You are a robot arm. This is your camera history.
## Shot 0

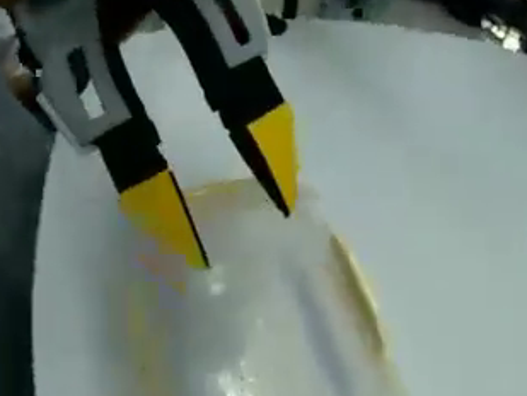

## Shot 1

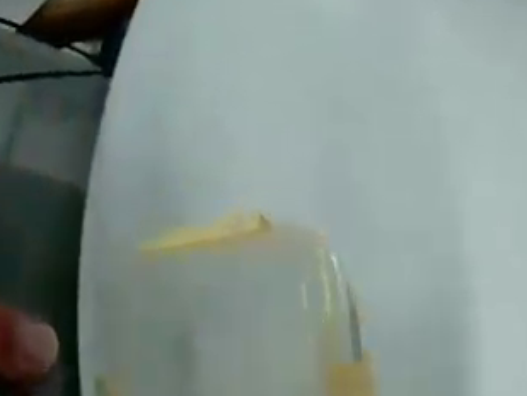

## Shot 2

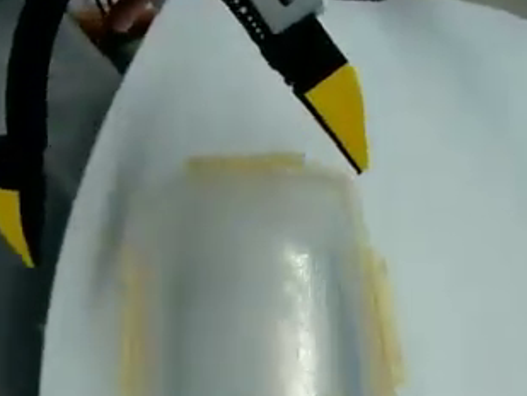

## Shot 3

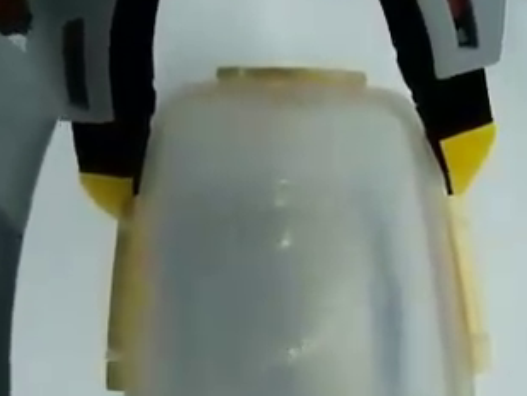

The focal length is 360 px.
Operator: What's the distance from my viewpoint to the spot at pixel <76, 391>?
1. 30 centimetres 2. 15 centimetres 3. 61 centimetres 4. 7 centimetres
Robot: 2.
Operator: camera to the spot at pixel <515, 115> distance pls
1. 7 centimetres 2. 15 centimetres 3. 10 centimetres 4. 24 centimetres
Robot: 4.
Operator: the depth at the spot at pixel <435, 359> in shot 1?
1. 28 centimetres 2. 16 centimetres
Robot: 2.
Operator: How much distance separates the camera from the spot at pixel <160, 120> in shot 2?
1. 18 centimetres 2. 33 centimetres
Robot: 2.
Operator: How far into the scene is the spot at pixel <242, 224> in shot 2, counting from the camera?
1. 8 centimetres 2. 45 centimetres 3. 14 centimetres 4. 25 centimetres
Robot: 4.
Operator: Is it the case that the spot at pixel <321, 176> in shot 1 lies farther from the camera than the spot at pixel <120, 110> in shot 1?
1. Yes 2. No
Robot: 2.
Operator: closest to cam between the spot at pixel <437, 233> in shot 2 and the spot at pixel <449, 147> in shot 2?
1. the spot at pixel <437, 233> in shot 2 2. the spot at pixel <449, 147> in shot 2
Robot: 1.
